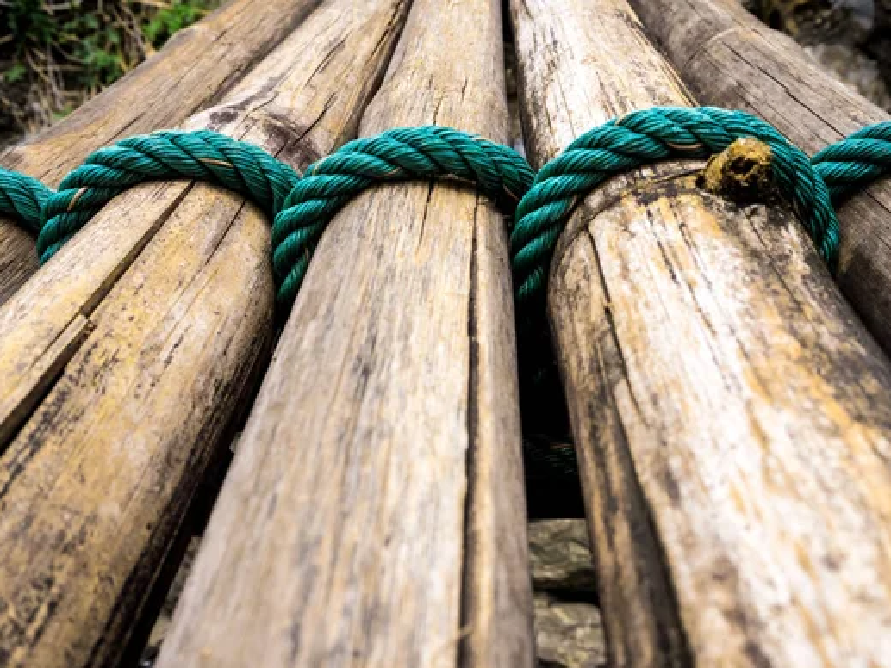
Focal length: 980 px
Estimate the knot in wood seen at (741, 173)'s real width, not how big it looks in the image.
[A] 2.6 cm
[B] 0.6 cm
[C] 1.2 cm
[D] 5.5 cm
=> [A]
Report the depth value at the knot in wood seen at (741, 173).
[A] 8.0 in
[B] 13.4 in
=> [B]
